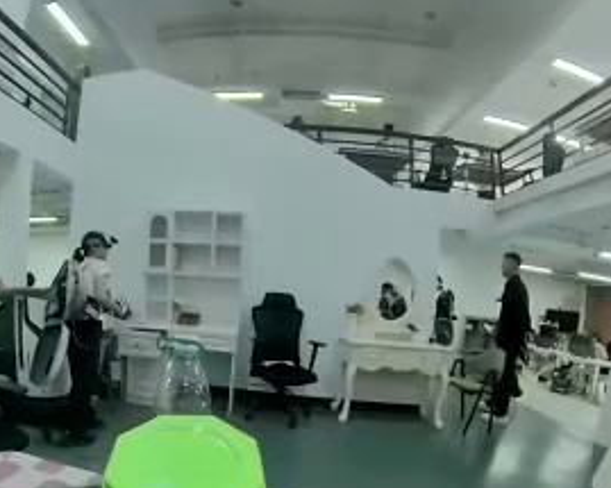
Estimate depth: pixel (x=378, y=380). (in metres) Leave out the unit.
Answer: 3.43
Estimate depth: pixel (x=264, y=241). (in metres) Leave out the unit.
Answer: 3.42
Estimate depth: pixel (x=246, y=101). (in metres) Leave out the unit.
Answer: 7.82
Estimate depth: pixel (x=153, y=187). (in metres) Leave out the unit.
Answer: 3.35
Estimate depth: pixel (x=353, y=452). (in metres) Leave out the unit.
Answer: 2.36
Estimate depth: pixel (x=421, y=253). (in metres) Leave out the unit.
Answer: 3.69
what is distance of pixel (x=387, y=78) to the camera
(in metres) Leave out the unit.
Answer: 7.47
